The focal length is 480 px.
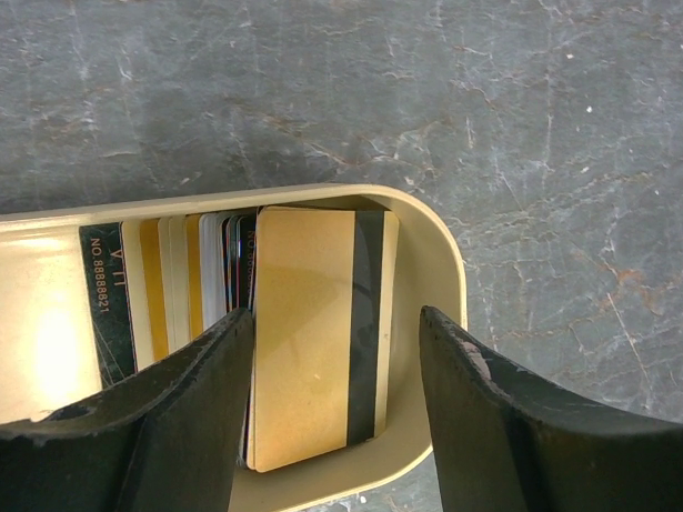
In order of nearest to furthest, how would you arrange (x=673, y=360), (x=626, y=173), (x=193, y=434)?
(x=193, y=434)
(x=626, y=173)
(x=673, y=360)

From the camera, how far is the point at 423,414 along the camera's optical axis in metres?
0.169

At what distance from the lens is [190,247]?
14.4 cm

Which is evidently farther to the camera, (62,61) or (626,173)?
(626,173)

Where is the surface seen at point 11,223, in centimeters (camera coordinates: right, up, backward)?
(-8.1, 0.8, -11.7)

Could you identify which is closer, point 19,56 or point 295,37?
point 19,56

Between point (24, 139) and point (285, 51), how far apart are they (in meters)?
0.089

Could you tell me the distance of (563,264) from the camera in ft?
0.755

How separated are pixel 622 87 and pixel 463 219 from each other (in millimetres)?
103

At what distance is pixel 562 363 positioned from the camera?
0.791ft

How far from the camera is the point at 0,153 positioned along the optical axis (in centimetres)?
14.6

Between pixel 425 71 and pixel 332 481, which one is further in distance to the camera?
pixel 425 71

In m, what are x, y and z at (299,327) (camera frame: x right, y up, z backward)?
(-0.013, -0.022, -0.151)

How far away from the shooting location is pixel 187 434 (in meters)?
0.084

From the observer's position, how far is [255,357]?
0.483 feet

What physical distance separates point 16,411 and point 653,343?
29.8cm

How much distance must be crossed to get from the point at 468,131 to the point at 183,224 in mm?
122

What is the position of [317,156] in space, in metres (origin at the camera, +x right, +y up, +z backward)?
(-0.009, 0.037, -0.180)

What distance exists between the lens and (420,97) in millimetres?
190

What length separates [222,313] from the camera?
148mm

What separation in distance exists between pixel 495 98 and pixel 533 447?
0.172 m

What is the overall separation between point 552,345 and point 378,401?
11.4 centimetres

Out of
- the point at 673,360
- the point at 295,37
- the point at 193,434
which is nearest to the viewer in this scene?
the point at 193,434
